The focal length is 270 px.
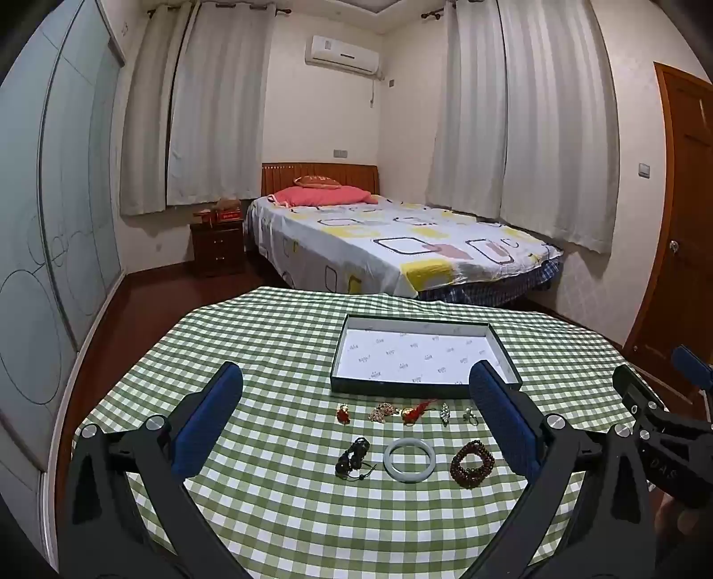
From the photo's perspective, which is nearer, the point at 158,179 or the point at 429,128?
the point at 158,179

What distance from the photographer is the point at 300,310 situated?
69.0cm

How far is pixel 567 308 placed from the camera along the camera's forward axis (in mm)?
1553

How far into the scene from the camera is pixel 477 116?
175.3cm

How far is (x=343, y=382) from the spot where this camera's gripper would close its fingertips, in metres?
0.312

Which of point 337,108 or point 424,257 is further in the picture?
point 337,108

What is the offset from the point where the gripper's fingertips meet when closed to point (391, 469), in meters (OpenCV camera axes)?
(0.044, 0.197, 0.163)

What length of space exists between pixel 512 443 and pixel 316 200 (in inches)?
92.27

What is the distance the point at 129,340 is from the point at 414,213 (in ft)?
7.231

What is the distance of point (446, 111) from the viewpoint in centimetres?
195.5

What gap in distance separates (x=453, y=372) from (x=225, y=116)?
262.5 centimetres

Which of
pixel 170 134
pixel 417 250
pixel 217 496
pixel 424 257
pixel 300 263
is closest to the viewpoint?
pixel 217 496

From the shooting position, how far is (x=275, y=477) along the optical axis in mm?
276

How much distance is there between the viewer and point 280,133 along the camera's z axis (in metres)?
2.388

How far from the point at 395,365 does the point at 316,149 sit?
2.753m

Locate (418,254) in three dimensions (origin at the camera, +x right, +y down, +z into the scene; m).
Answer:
(0.222, -0.122, 0.976)

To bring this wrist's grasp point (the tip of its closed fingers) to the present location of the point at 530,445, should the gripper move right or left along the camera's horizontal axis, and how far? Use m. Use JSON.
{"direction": "right", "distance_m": 0.053}

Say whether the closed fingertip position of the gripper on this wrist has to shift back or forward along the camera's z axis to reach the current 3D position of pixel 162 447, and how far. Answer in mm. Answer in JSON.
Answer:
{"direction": "back", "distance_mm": 77}

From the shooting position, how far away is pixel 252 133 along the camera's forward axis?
6.937ft

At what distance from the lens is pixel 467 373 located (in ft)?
1.573

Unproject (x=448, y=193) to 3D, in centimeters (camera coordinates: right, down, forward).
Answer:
(80.8, -83.5, 223.4)

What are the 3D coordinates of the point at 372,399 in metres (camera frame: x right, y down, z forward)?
(0.025, 0.182, 0.422)

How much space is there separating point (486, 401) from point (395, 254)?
2.837 ft

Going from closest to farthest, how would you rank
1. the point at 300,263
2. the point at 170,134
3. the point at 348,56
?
1. the point at 300,263
2. the point at 170,134
3. the point at 348,56

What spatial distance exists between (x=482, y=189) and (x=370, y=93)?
192.2 cm

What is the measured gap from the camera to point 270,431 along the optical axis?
345mm

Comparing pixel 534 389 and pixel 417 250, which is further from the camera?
pixel 417 250
